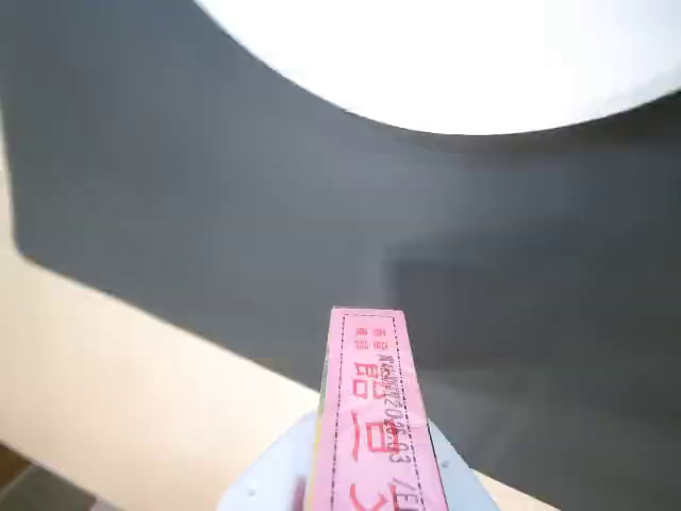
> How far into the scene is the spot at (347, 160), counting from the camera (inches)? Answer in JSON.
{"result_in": 6.8}
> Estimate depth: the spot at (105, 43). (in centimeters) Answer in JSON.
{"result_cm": 17.4}
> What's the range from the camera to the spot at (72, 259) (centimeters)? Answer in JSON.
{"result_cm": 22.9}
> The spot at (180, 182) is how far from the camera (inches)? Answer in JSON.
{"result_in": 7.6}
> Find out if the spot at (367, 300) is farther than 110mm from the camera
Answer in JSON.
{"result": true}
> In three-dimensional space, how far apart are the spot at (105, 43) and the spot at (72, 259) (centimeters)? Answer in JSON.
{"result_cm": 10.4}
